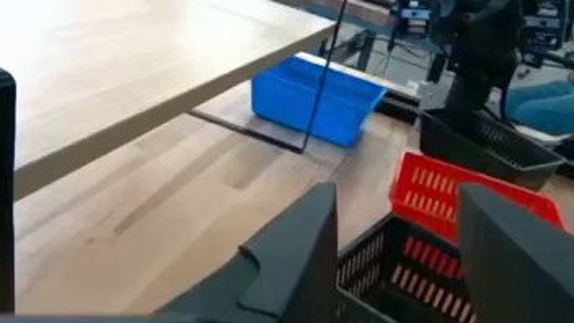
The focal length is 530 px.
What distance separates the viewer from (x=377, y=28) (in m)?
1.75

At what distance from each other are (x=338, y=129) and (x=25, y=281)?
0.36 meters

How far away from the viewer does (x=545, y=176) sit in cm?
59.5

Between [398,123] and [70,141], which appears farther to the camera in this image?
[398,123]

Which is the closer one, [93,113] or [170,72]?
[93,113]

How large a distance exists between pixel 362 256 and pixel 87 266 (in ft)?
0.58

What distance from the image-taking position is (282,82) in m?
0.61

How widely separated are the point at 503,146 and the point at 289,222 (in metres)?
0.65

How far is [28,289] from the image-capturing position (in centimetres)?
33.6

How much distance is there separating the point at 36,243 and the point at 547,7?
54.0 centimetres

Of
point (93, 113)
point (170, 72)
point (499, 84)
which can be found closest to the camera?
point (93, 113)

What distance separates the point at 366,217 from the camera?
0.49 meters

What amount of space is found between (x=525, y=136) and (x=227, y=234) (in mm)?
435

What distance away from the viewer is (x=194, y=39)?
1.123ft

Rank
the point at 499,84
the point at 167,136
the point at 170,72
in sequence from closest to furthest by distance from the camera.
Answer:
the point at 170,72 < the point at 167,136 < the point at 499,84

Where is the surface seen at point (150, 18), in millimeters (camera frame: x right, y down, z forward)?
(-91, -97, 363)

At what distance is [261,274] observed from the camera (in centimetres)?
6.9

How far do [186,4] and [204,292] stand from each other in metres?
0.39

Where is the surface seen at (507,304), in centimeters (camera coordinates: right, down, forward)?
(3.3, 2.2, 7.8)

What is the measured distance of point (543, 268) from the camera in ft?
0.22

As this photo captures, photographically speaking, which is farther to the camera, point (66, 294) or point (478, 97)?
point (478, 97)

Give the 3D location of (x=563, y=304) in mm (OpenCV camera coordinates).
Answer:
(33, 17, 62)

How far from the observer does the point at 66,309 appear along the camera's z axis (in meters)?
0.33
